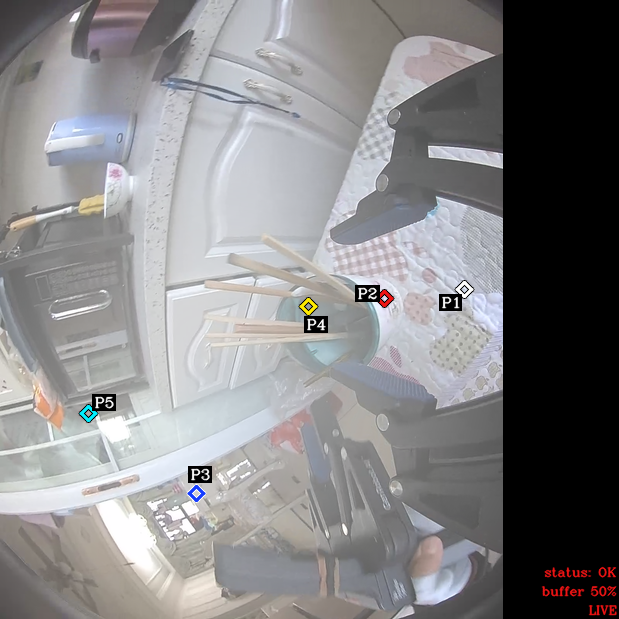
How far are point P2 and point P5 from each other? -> 0.951 meters
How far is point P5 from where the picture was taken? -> 0.595 meters
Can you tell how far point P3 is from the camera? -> 1.215 meters
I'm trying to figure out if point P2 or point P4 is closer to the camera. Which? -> point P2
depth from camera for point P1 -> 0.232 meters
